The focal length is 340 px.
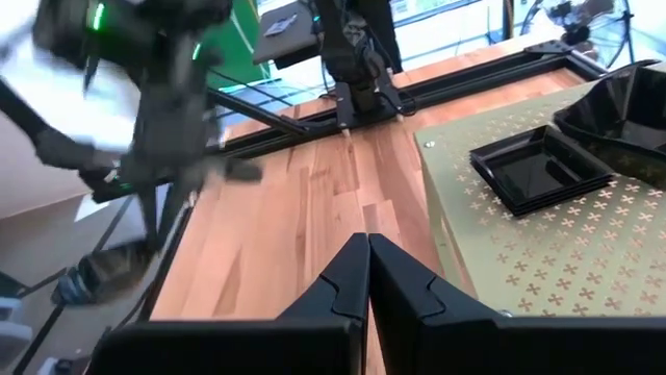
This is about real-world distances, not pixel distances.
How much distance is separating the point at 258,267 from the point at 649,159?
0.427 m

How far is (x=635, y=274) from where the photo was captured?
0.592 ft

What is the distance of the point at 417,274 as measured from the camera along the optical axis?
75mm

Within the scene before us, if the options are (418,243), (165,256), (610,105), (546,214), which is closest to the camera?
(546,214)

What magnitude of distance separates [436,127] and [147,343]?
326 millimetres

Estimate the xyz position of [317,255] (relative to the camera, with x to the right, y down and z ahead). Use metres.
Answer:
(-0.030, 0.091, 0.459)

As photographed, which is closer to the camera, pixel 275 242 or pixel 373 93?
pixel 275 242

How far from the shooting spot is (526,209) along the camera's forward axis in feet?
0.710

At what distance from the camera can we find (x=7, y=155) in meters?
2.616

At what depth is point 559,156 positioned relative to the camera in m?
0.230

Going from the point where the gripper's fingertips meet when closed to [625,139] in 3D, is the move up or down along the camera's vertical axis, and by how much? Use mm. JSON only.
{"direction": "up", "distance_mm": 55}

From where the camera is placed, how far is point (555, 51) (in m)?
0.626

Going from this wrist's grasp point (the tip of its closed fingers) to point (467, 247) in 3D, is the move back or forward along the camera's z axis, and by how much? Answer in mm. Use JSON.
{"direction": "forward", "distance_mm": 114}

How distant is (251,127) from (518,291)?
0.689 metres

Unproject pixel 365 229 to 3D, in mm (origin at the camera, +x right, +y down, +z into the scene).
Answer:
(36, 57, 467)

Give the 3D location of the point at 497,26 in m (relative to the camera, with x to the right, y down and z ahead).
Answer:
(1.221, -1.252, 2.587)

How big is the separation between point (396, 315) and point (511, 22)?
2.800 meters

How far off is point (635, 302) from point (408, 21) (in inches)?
143.91

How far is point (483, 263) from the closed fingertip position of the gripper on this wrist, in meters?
0.133

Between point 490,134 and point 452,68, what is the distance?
0.499 m

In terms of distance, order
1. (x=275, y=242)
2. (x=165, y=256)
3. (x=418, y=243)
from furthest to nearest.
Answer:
1. (x=165, y=256)
2. (x=275, y=242)
3. (x=418, y=243)

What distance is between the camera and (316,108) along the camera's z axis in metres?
0.776

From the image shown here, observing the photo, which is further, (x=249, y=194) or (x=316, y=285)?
(x=249, y=194)

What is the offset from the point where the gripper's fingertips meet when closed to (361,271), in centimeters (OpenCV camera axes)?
(-0.6, 0.0, -3.2)

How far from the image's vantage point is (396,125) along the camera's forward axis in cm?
63.5

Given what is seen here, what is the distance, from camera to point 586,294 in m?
0.180

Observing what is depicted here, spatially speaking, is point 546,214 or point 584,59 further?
point 584,59
